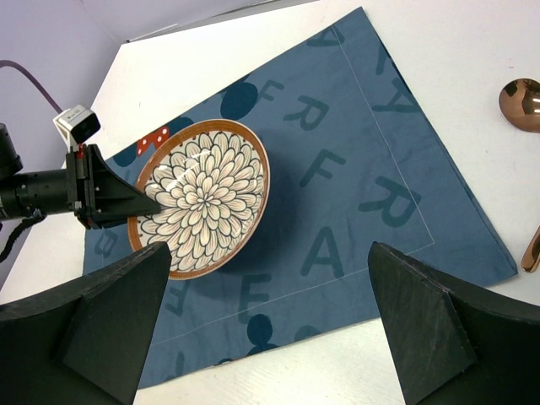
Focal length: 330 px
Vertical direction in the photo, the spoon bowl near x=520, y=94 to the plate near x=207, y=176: down.
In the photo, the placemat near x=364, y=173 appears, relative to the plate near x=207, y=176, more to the right.
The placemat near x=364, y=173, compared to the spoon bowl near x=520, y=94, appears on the left side in the image.
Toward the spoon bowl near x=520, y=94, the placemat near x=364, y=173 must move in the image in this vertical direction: up.
